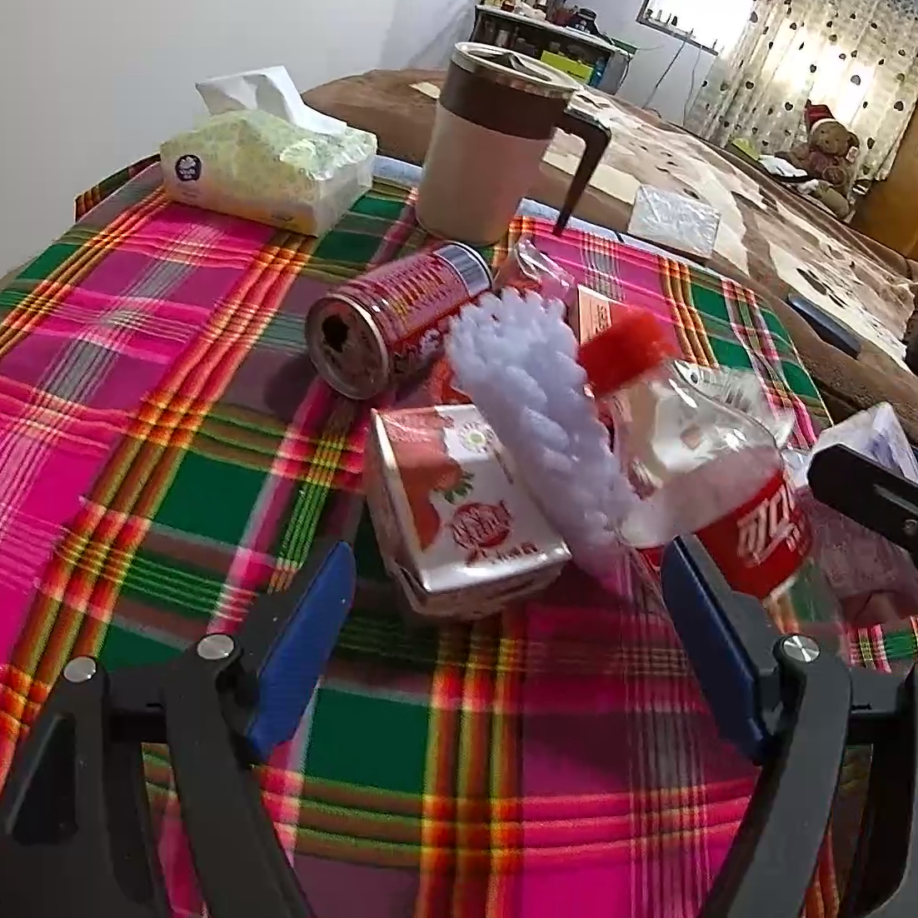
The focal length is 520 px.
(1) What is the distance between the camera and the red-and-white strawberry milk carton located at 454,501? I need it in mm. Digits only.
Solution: 157
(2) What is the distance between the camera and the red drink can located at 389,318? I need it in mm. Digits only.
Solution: 194
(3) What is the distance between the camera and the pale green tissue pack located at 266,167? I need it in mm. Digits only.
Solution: 263
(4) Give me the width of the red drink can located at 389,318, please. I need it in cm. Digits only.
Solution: 4.7
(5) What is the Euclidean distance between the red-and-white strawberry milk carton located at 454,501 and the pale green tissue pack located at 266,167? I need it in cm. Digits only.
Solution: 24.2
